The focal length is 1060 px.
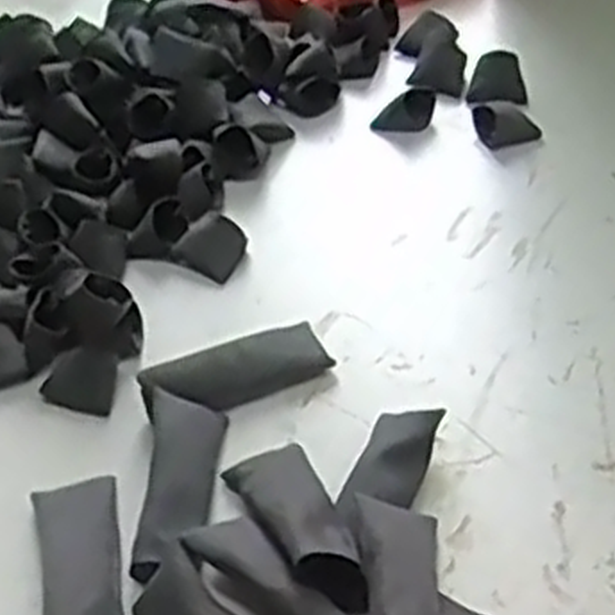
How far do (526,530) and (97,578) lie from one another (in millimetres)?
211

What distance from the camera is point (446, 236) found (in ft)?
2.23

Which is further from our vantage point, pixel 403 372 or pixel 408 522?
pixel 403 372

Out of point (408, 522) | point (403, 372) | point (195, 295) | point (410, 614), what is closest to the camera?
point (410, 614)

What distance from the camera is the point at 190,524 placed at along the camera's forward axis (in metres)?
0.52

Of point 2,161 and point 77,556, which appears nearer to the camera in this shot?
point 77,556

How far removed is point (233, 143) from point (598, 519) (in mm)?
368

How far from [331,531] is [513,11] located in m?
0.54

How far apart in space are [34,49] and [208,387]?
0.34 m

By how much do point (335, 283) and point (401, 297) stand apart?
42mm

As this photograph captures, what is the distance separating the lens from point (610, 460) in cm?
53.4

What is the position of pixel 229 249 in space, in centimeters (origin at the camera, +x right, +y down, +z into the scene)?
(-4.9, -3.7, 68.3)

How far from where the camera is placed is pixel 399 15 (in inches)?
34.35

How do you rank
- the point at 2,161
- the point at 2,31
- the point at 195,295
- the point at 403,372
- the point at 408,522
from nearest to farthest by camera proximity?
the point at 408,522 < the point at 403,372 < the point at 195,295 < the point at 2,161 < the point at 2,31

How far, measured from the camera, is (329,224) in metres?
0.70

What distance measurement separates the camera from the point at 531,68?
0.79 m

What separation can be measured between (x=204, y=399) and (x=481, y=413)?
0.499 ft

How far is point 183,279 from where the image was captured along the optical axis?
0.68m

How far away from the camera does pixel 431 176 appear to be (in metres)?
0.73

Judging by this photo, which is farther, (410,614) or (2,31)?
(2,31)

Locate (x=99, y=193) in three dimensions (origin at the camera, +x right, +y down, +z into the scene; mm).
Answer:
(-135, -73, 706)

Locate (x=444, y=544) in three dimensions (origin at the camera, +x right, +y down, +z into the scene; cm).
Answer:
(6.8, 11.7, 51.3)

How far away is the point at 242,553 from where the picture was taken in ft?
1.63
